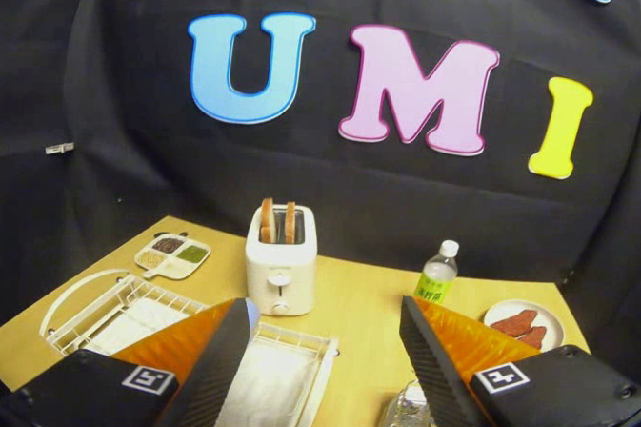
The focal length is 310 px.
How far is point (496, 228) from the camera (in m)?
0.729
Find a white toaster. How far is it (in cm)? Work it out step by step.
Pixel: (281, 266)
Edges: (246, 257), (316, 257)
Size in the image = 316 − 246 = 70 px
Actual size ≈ 11.2 cm
Depth = focal length × actual size / size in the image = 310 × 11.2 / 70 = 49.6 cm
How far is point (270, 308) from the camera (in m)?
0.490
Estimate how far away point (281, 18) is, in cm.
61.6
